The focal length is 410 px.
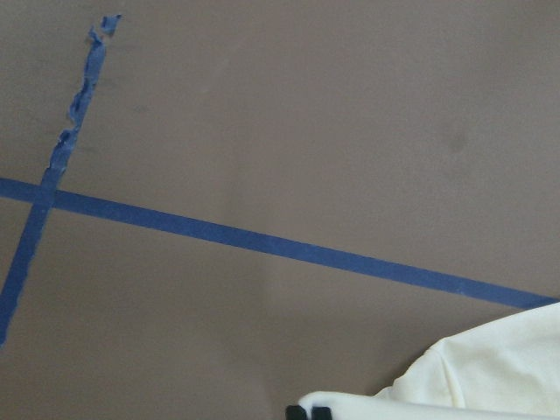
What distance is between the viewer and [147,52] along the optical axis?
23.8 cm

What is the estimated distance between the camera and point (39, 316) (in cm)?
19.9

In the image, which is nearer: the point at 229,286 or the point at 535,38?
the point at 229,286

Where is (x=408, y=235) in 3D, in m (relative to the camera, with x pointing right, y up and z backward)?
(0.072, -0.013, -0.230)

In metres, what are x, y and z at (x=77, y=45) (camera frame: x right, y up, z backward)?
(-0.117, 0.096, -0.234)

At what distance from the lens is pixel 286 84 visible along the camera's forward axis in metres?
0.243

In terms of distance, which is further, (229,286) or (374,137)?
(374,137)

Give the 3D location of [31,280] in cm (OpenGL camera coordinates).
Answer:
(-12.4, -3.4, -20.2)

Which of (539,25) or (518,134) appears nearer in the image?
(518,134)

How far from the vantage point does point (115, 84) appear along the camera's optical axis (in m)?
0.231

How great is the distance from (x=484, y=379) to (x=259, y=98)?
197 millimetres

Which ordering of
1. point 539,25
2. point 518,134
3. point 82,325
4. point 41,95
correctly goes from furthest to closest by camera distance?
point 539,25
point 518,134
point 41,95
point 82,325

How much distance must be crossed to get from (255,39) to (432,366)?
8.26 inches

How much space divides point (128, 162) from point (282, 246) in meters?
0.095

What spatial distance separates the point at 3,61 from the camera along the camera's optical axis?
227 mm

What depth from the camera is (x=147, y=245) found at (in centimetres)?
21.2

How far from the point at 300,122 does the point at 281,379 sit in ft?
0.462

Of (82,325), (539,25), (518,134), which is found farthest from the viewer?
(539,25)

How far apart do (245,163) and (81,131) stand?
0.091 metres

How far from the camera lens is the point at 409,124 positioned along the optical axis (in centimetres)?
24.6

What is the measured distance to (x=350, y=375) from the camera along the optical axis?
8.23 inches

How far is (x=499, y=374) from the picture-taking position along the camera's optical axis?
21.5 centimetres

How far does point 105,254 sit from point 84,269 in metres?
0.012
